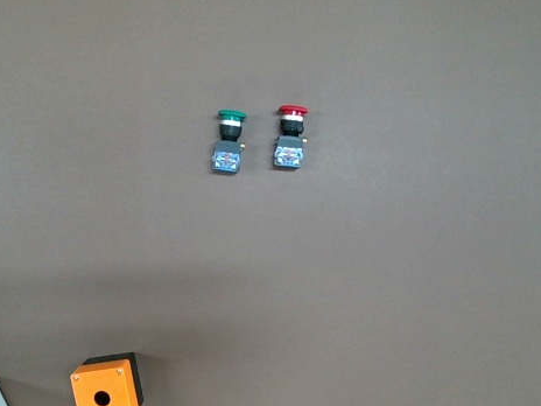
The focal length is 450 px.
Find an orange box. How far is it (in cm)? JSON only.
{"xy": [107, 389], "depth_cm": 59.1}
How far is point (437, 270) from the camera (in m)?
0.624
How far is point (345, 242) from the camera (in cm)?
62.2
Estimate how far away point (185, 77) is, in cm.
59.9
